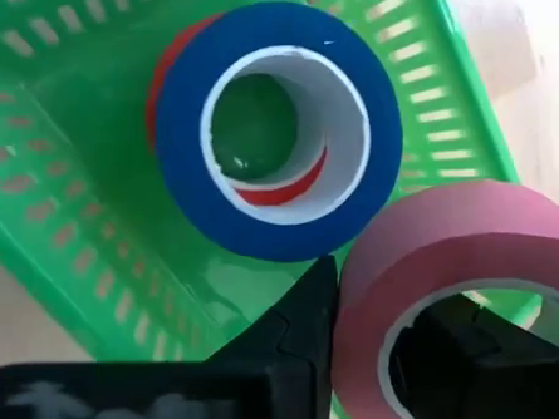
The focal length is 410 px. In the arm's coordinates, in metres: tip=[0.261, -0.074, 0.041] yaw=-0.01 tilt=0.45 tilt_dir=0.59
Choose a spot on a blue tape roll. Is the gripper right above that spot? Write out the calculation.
Blue tape roll: pixel (256, 231)
Going straight down, the gripper lands at: (306, 240)
Gap right in the picture: about -0.027 m
Gap up in the picture: about 0.012 m
Picture right, in the arm's axes = (cos(yaw), sin(yaw)) = (cos(-0.01), sin(-0.01)) = (1.000, -0.010)
Picture up, in the arm's axes = (-sin(yaw), cos(yaw)) = (0.010, 1.000)
Move = gap right * picture right + gap up * picture up = -0.027 * (1.000, -0.010) + 0.012 * (0.010, 1.000) = (-0.027, 0.012) m
Target = tip + move = (0.261, -0.074) + (-0.027, 0.012) = (0.234, -0.062) m
Length of the move = sqrt((-0.027)^2 + 0.012^2) = 0.030 m
Lined up (within 0.02 m)? 0.030 >= 0.02, so no
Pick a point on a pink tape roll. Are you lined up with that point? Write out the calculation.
Pink tape roll: pixel (477, 231)
Going straight down, the gripper lands at: (306, 240)
Gap right in the picture: about 0.002 m
Gap up in the picture: about 0.019 m
Picture right, in the arm's axes = (cos(yaw), sin(yaw)) = (cos(-0.01), sin(-0.01)) = (1.000, -0.010)
Picture up, in the arm's axes = (-sin(yaw), cos(yaw)) = (0.010, 1.000)
Move = gap right * picture right + gap up * picture up = 0.002 * (1.000, -0.010) + 0.019 * (0.010, 1.000) = (0.002, 0.019) m
Target = tip + move = (0.261, -0.074) + (0.002, 0.019) = (0.263, -0.055) m
Length of the move = sqrt(0.002^2 + 0.019^2) = 0.019 m
Lined up (within 0.02 m)? 0.019 < 0.02, so yes
